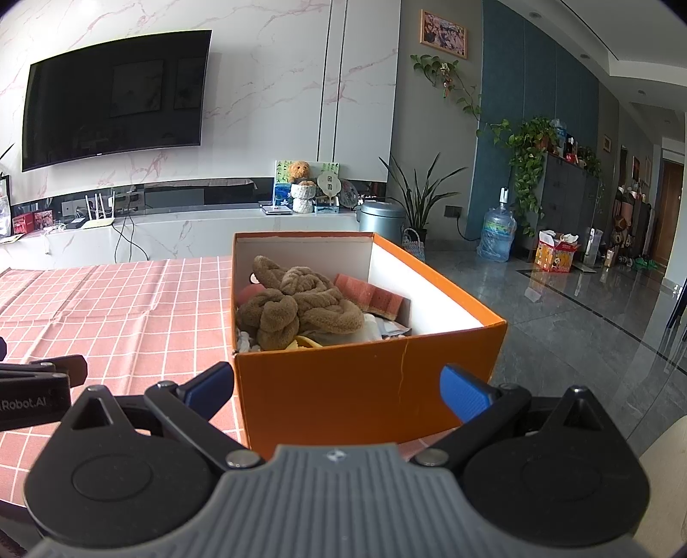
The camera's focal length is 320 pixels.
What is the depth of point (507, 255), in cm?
228.4
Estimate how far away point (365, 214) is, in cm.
164.0
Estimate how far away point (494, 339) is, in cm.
23.6
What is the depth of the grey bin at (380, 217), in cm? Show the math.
True size ≈ 25.5 cm
Opposite edges: (357, 216), (404, 225)
Apparent size = sqrt((404 - 357)^2 + (225 - 216)^2) = 48 px
Depth = focal length * true size / apparent size = 320 * 25.5 / 48 = 170.0 cm
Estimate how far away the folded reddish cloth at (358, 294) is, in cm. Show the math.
True size ≈ 8.7 cm
Opposite edges: (334, 285), (401, 310)
Apparent size = sqrt((401 - 334)^2 + (310 - 285)^2) = 72 px
Depth = focal length * true size / apparent size = 320 * 8.7 / 72 = 38.7 cm
